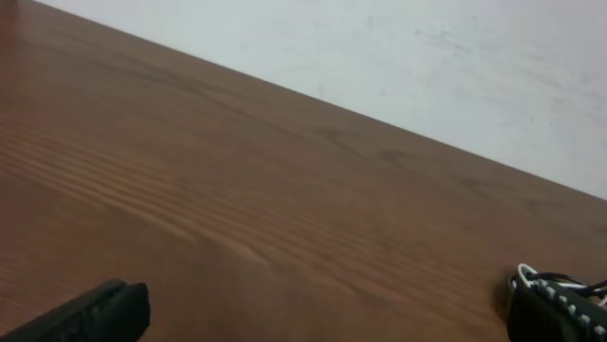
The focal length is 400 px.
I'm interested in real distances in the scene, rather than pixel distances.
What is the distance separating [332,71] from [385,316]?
36.8 centimetres

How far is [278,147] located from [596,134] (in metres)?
0.452

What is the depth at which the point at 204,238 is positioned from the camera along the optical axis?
0.328m

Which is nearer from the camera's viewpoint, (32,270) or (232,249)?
(32,270)

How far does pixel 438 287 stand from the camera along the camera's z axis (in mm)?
349

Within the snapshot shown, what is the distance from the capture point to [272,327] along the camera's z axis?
278 millimetres

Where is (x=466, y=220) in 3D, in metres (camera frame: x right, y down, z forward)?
(0.184, 0.056, 0.445)

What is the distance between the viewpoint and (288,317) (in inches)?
11.33

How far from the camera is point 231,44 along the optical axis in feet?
1.918

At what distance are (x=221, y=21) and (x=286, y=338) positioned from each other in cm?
45.0

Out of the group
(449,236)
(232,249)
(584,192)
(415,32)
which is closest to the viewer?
(232,249)

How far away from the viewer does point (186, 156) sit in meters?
0.409

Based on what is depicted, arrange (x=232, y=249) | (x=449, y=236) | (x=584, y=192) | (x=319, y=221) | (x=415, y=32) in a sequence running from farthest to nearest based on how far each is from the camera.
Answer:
(x=584, y=192), (x=415, y=32), (x=449, y=236), (x=319, y=221), (x=232, y=249)

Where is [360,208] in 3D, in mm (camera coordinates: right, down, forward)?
(59, 38, 414)

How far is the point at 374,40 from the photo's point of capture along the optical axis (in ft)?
1.776

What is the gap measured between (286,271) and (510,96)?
416 mm

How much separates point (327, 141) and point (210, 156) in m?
0.154

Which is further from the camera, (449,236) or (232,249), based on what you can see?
(449,236)

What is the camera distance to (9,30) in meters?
0.523

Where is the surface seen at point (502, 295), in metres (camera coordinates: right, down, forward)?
(0.184, 0.115, 0.361)

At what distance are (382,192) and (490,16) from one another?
0.900 ft

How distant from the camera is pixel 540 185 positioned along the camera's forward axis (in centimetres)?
56.7

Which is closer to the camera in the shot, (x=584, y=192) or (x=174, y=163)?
(x=174, y=163)
